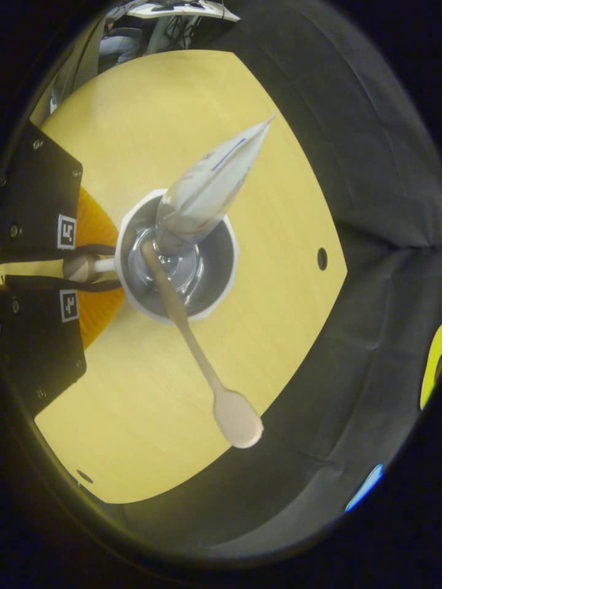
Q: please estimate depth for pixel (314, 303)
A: The camera's distance to pixel (314, 303) comes out to 0.419 m.
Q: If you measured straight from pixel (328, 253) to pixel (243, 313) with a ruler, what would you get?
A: The distance separating pixel (328, 253) and pixel (243, 313) is roughly 0.329 m.
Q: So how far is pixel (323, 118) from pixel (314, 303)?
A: Between pixel (323, 118) and pixel (314, 303), the distance is 0.991 m.
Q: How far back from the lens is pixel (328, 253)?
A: Pixel (328, 253) is at a depth of 0.438 m.
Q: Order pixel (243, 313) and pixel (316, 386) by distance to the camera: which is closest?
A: Of pixel (243, 313) and pixel (316, 386), the shallower in depth is pixel (243, 313).
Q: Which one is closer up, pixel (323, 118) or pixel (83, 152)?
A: Looking at pixel (323, 118) and pixel (83, 152), what sits nearer the lens is pixel (83, 152).
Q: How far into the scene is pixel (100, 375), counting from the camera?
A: The distance between the lens and pixel (100, 375) is 0.214 m.
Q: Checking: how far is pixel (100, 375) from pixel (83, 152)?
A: The distance of pixel (100, 375) from pixel (83, 152) is about 0.325 m.
